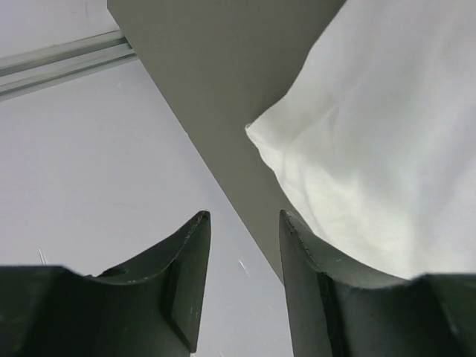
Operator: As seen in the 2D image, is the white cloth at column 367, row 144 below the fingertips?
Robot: No.
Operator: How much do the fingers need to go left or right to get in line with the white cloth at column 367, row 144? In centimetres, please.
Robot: Maybe 6.5 centimeters right.
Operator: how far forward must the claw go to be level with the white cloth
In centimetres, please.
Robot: That'd be 3.0 centimeters.
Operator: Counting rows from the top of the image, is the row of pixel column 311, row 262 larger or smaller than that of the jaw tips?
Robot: The row number is larger for pixel column 311, row 262.
